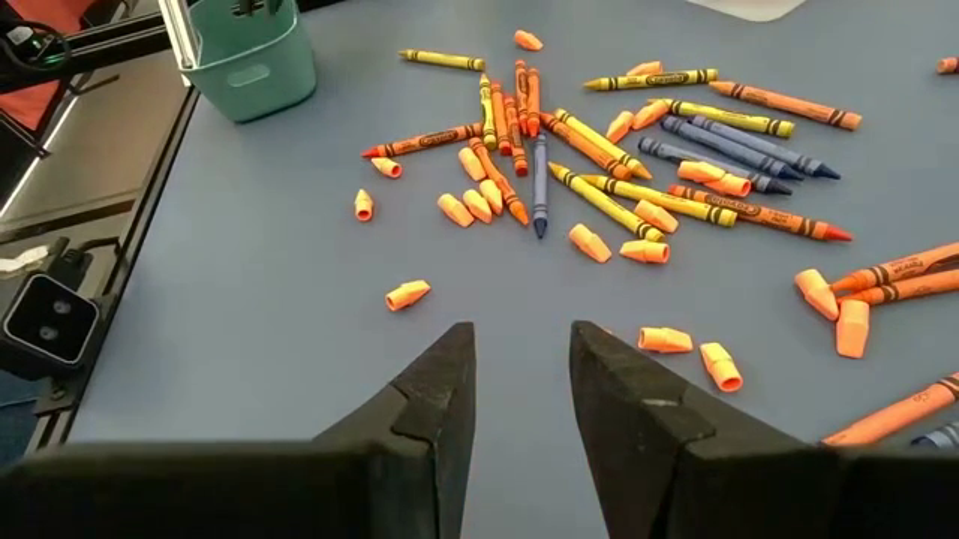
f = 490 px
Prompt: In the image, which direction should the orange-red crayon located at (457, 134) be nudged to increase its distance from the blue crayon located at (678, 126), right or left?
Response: left

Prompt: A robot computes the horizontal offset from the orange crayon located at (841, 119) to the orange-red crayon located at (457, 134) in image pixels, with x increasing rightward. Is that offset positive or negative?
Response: negative

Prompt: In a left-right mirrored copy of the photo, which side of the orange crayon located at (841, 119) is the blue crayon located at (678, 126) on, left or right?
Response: right

